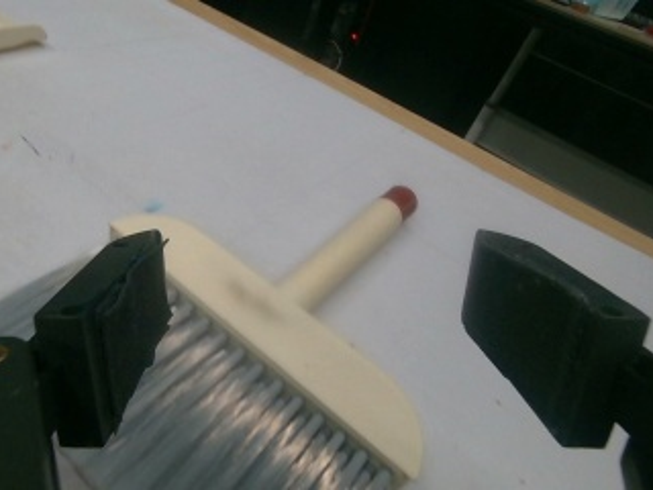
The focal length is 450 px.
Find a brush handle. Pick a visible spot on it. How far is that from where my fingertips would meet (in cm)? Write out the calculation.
Where the fingertips would meet: pixel (316, 270), depth ≈ 11.2 cm
Brush handle: pixel (309, 282), depth ≈ 21.2 cm
Ahead = object depth - fingertip depth = 21.2 - 11.2 = 10.0 cm
Right of the fingertips ≈ 0.5 cm
Down from the fingertips ≈ 1.2 cm
Distance = √(ahead² + right² + down²) = √(10.0² + 0.5² + 1.2²) = 10.1 cm
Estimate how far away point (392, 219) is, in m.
0.266
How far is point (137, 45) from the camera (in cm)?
40.3
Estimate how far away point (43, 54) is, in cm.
34.6
